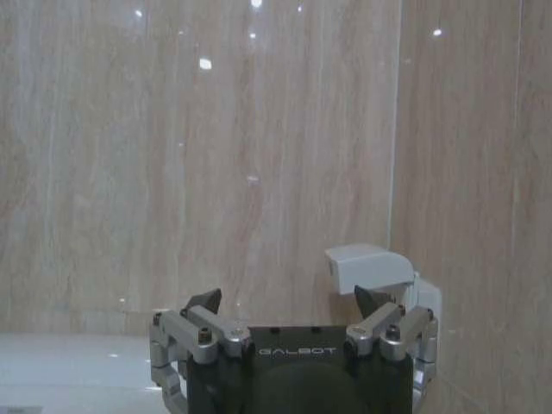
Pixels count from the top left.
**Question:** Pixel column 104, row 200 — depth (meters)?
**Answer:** Approximately 0.487 m.

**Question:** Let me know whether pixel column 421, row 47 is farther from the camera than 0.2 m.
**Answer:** Yes

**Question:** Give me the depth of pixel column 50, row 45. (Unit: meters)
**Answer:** It's 0.492 m away.

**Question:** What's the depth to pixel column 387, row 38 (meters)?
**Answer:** 0.569 m.

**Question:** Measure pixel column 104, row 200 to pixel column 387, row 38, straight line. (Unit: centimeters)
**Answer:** I get 58.4 cm.

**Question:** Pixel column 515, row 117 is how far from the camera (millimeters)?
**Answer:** Pixel column 515, row 117 sits about 307 mm away.

